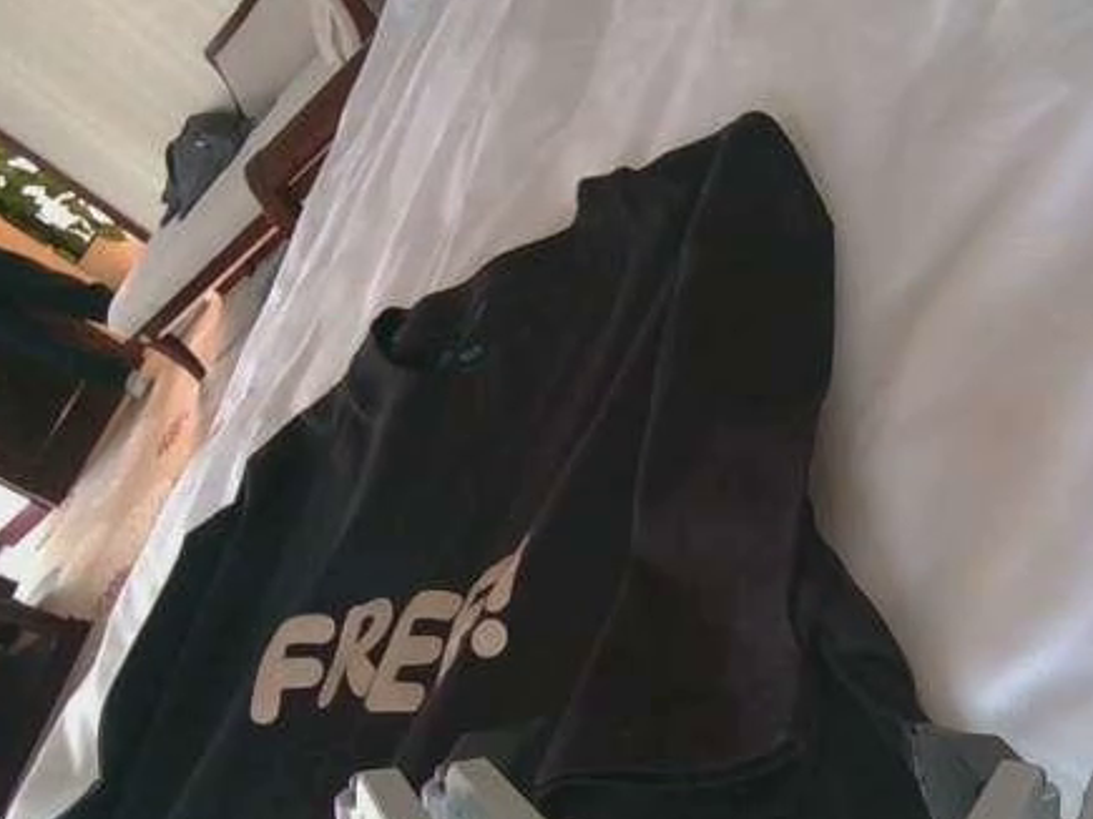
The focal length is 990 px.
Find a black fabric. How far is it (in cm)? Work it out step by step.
Location: (1, 300)
Edges: (16, 352), (50, 269)
Span in the image = sqrt((50 - 16)^2 + (352 - 269)^2) = 90 px
Actual span: about 41.3 cm
Depth = focal length * actual span / span in the image = 990 * 41.3 / 90 = 454.3 cm
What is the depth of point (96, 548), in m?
3.447
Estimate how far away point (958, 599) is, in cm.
24.6
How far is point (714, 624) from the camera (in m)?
0.276
